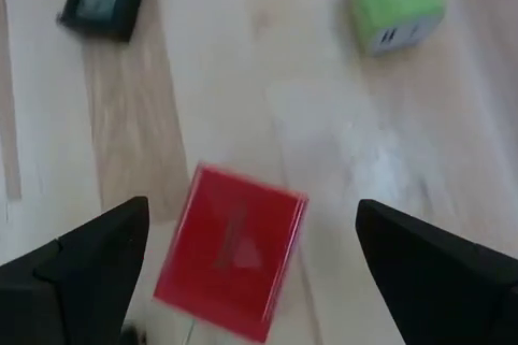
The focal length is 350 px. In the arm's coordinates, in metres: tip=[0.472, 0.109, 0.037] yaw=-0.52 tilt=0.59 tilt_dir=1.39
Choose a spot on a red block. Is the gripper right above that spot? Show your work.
Red block: pixel (230, 248)
Where the gripper would land: (262, 214)
Error right in the picture ≈ -0.011 m
Error up in the picture ≈ -0.012 m
Picture right, in the arm's axes = (cos(yaw), sin(yaw)) = (cos(-0.52), sin(-0.52)) = (0.868, -0.497)
Picture up, in the arm's axes = (-sin(yaw), cos(yaw)) = (0.497, 0.868)
Move = error right × picture right + error up × picture up = -0.011 × (0.868, -0.497) + (-0.012) × (0.497, 0.868) = (-0.016, -0.005) m
Target = tip + move = (0.472, 0.109) + (-0.016, -0.005) = (0.456, 0.104) m
Length of the move = √((-0.016)² + (-0.005)²) = 0.017 m
Lined up (within 0.02 m)? 0.017 < 0.02, so yes
